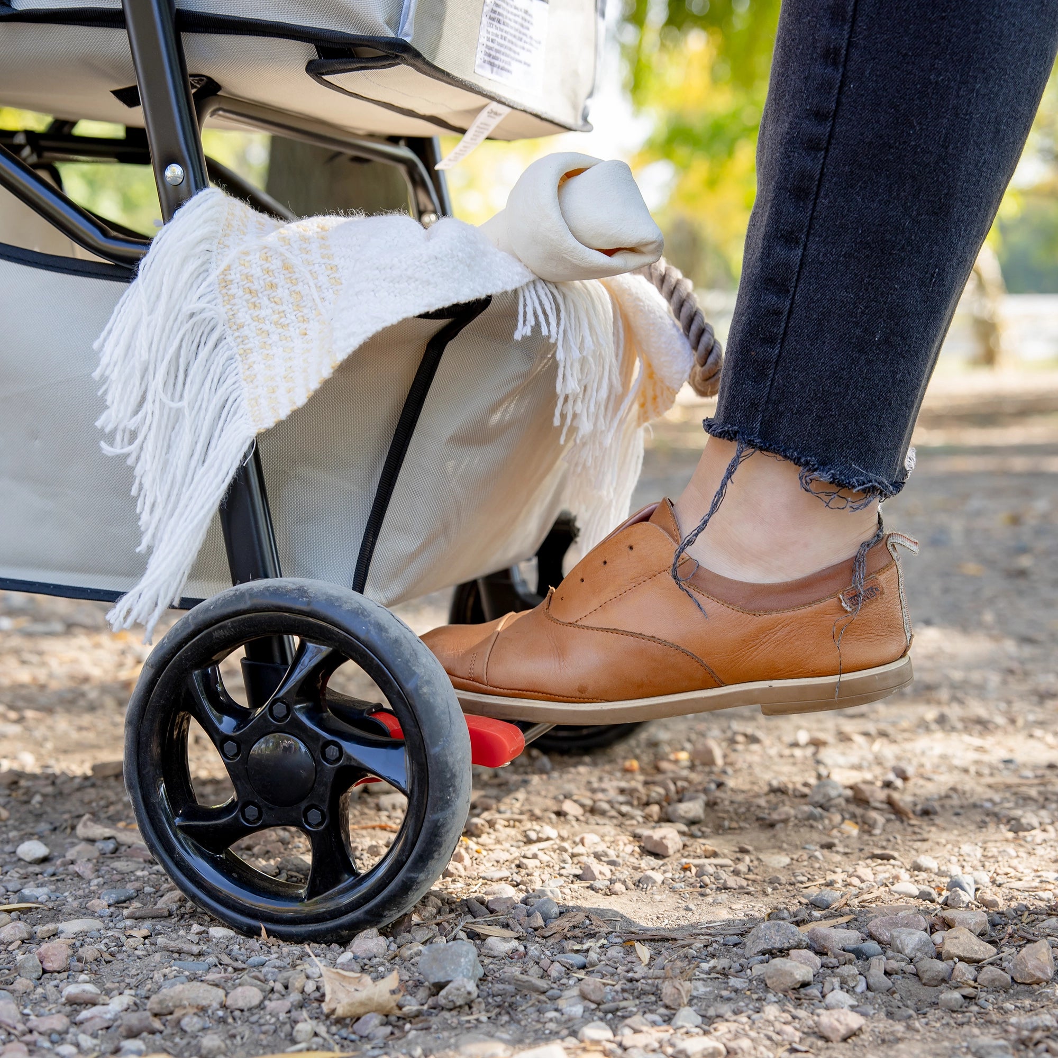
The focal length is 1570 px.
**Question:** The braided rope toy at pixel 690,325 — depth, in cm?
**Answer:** Roughly 90.5 centimetres

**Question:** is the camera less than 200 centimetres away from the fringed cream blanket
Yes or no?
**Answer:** Yes

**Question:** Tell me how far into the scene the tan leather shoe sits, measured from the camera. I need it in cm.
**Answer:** Roughly 82.5 centimetres

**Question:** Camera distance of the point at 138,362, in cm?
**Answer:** Roughly 78.6 centimetres

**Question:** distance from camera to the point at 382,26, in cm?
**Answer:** Roughly 79.8 centimetres

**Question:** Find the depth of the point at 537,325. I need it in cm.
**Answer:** Roughly 84.7 centimetres

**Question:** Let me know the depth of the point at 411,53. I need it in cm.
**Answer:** Roughly 80.9 centimetres

